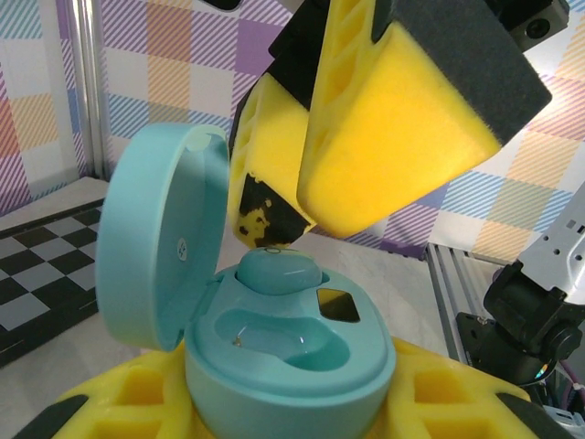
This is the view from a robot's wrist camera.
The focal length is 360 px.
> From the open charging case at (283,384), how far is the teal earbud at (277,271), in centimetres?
Somewhere around 3.4cm.
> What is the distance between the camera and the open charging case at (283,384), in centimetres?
5.0cm, roughly.
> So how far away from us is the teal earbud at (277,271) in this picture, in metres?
I'd say 0.082m.
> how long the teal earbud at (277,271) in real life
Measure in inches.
I'd guess 0.8in.
